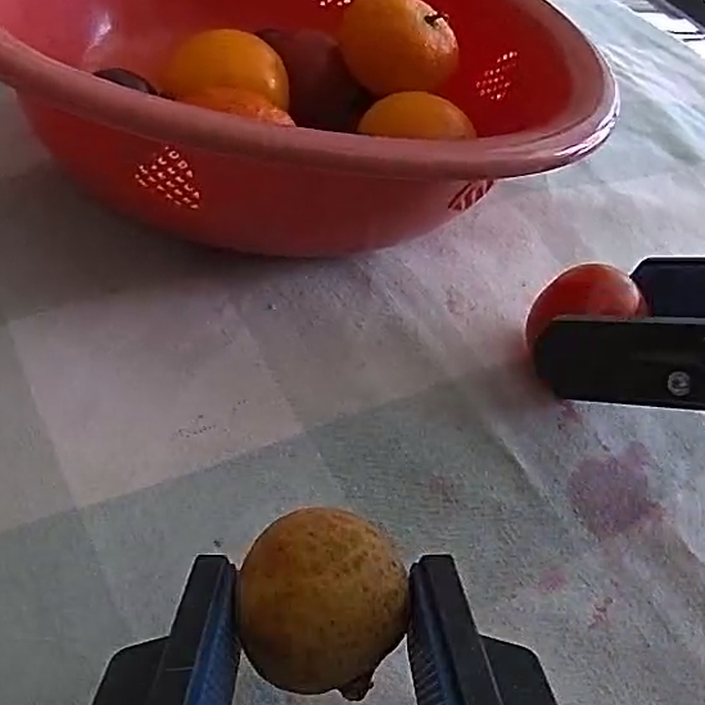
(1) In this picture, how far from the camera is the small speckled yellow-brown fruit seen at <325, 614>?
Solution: 4.1 inches.
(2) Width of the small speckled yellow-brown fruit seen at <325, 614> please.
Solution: 1.0 inches.
